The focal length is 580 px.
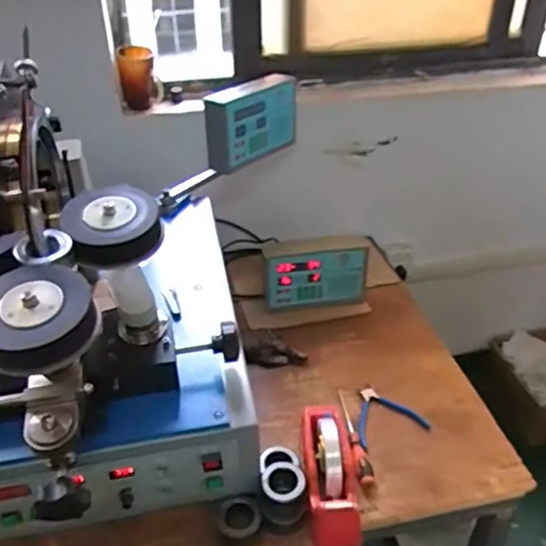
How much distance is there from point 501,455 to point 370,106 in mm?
829

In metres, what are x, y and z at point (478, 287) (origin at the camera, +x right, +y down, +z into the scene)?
(0.618, 0.043, 1.742)

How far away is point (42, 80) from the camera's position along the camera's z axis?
1227 millimetres

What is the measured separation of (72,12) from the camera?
3.855 feet

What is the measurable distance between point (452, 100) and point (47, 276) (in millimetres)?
1056

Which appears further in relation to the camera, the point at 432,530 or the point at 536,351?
the point at 536,351

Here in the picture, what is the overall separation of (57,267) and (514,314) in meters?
1.523

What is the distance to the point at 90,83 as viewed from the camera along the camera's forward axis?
1.299 metres

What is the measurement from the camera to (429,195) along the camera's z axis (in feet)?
4.928

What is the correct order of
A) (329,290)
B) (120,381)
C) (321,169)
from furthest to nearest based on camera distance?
(321,169), (329,290), (120,381)

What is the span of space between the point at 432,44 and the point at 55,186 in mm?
995

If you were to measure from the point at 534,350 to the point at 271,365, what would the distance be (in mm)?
1105

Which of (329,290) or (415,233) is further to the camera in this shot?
(415,233)

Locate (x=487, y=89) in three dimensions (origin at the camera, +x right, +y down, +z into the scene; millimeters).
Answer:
(513, -440, 1391)

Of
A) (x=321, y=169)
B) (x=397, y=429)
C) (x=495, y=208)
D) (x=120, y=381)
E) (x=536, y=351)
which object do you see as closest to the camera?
(x=120, y=381)

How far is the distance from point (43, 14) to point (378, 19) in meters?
0.754

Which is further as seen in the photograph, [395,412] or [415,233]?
[415,233]

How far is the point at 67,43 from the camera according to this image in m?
1.207

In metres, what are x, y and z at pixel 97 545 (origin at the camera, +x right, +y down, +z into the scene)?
(-0.260, 0.405, 0.863)

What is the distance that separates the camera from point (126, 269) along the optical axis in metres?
0.828

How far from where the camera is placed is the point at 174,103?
1.306 m

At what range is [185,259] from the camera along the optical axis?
106.5 centimetres

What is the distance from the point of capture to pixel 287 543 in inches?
33.75
